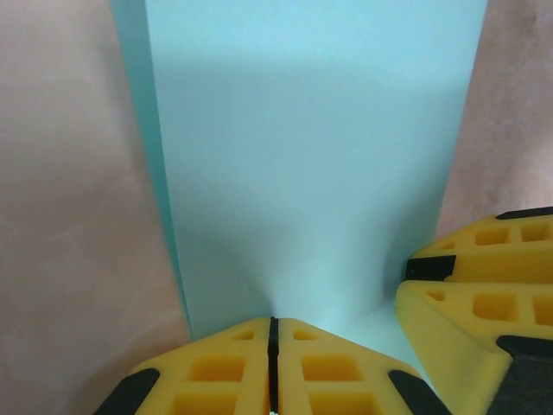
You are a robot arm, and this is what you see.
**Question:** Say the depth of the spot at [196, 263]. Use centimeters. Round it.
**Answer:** I'd estimate 8 cm.

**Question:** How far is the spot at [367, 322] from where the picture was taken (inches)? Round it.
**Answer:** Roughly 5 in from the viewpoint.

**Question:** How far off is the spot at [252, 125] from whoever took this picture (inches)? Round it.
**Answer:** Approximately 3 in.

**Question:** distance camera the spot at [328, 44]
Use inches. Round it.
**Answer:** Looks like 4 in.

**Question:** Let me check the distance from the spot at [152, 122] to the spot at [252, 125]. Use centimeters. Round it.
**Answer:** About 2 cm apart.

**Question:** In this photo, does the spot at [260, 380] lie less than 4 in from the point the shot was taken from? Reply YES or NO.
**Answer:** YES

